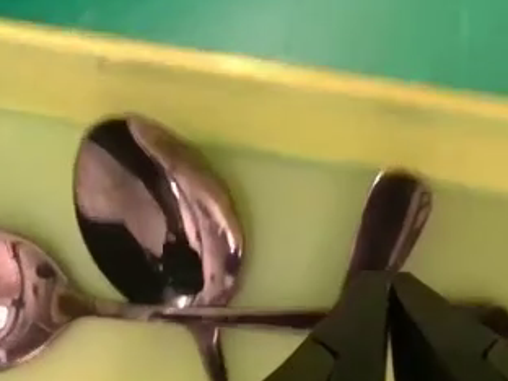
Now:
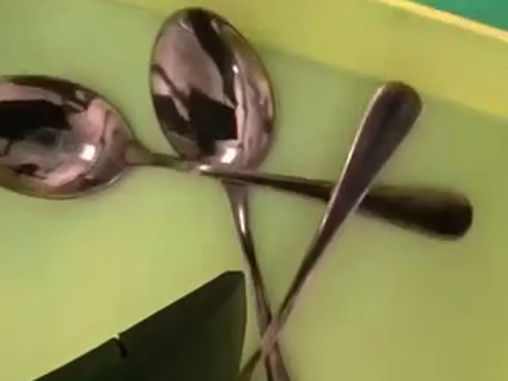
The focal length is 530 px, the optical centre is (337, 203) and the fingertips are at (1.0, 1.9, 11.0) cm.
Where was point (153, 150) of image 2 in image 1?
[99, 295]
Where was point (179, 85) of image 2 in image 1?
[109, 218]
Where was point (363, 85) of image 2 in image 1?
[355, 176]
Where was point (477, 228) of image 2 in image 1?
out of view
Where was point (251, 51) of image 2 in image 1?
[198, 160]
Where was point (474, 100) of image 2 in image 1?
[499, 179]
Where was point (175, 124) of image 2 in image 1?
[114, 264]
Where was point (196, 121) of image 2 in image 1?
[139, 257]
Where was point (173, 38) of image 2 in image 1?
[93, 162]
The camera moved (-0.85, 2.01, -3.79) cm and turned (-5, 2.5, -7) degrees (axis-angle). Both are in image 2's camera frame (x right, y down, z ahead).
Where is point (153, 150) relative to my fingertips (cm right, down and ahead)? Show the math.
In image 1: (99, 295)
Lens distortion: small
Without the rotation = (99, 295) rotated by (5, -2.5, 7) degrees = (66, 218)
Parallax in x = 66 - 153 = -87 px
Pixels from centre = 66 - 337 = -271 px
Depth = (focal length * move right - pixels from centre * move ahead) / parallax = (530 * (-0.85) - (-271) * (-3.79)) / (-87) = (-450.5 - 1027.09) / (-87) = -1477.59 / (-87) = 17.0 cm
Right of the camera = (x - centre x) * depth / focal length = (153 - 337) * 17.0 / 530 = -5.9 cm
Down from the camera = (y - centre y) * depth / focal length = (150 - 203) * 17.0 / 530 = -1.7 cm
Offset = (right, down, depth) - fingertips = (-5.9, -1.7, 17.0) - (1.0, 1.9, 11.0) = (-6.9, -3.6, 6.0) cm
Would the fingertips close on that exact spot? no
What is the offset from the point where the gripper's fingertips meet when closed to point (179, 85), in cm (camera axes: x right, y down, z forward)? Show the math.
In image 1: (109, 218)
Lens distortion: small
Without the rotation = (109, 218) rotated by (5, -2.5, 7) degrees = (83, 142)
Parallax in x = 83 - 179 = -96 px
Pixels from centre = 83 - 337 = -254 px
Depth = (focal length * move right - pixels from centre * move ahead) / parallax = (530 * (-0.85) - (-254) * (-3.79)) / (-96) = (-450.5 - 962.66) / (-96) = -1413.16 / (-96) = 14.7 cm
Right of the camera = (x - centre x) * depth / focal length = (179 - 337) * 14.7 / 530 = -4.4 cm
Down from the camera = (y - centre y) * depth / focal length = (85 - 203) * 14.7 / 530 = -3.3 cm
Offset = (right, down, depth) - fingertips = (-4.4, -3.3, 14.7) - (1.0, 1.9, 11.0) = (-5.4, -5.2, 3.7) cm
Would the fingertips close on that exact spot? no
